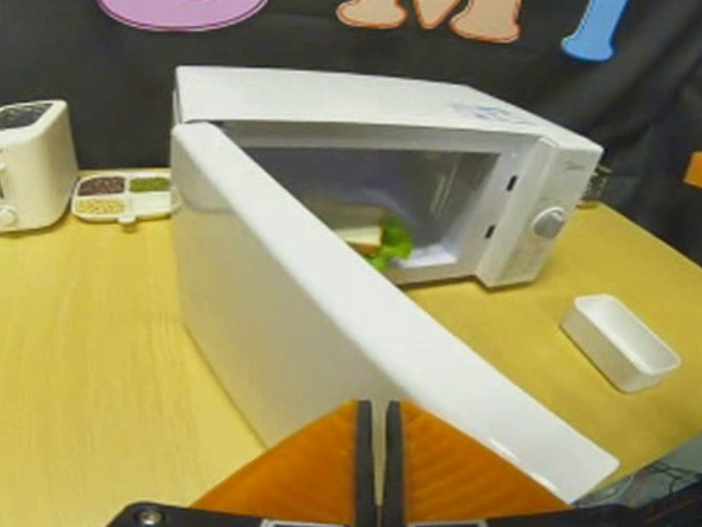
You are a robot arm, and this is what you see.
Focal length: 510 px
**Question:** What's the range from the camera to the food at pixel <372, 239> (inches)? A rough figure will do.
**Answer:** Looks like 20 inches.

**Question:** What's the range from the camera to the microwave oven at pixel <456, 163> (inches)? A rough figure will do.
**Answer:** Looks like 21 inches.

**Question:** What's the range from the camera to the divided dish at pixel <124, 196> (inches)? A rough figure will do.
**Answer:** Looks like 25 inches.

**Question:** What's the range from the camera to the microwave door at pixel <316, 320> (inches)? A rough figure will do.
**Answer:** Looks like 7 inches.

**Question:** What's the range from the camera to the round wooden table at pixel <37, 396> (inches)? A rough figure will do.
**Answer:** Looks like 14 inches.

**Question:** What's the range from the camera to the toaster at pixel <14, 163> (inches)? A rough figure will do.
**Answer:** Looks like 19 inches.

